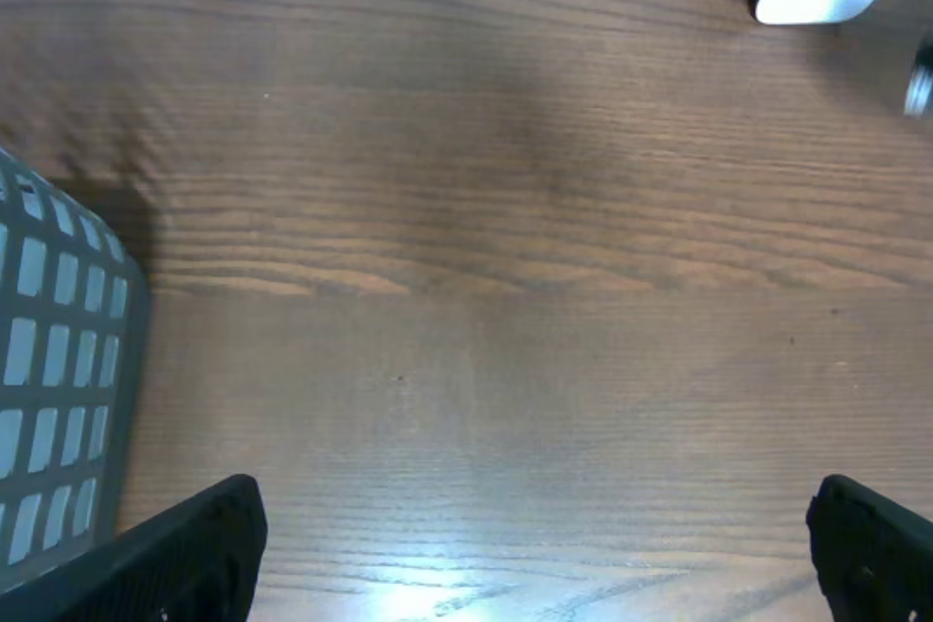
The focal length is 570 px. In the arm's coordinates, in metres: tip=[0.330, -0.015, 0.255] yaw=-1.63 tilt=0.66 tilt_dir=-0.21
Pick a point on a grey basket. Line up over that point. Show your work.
Grey basket: at (58, 281)
Where the gripper would land: (483, 445)
Error right in the picture: about -0.193 m
Error up in the picture: about 0.075 m
Picture right, in the arm's axes = (cos(yaw), sin(yaw)) = (cos(-1.63), sin(-1.63)) = (-0.059, -0.998)
Picture up, in the arm's axes = (-sin(yaw), cos(yaw)) = (0.998, -0.059)
Move = error right * picture right + error up * picture up = -0.193 * (-0.059, -0.998) + 0.075 * (0.998, -0.059) = (0.086, 0.188) m
Goal = tip + move = (0.330, -0.015) + (0.086, 0.188) = (0.416, 0.173) m
Length of the move = sqrt(0.086^2 + 0.188^2) = 0.207 m
Lined up to begin with (within 0.02 m)? 0.207 >= 0.02, so no
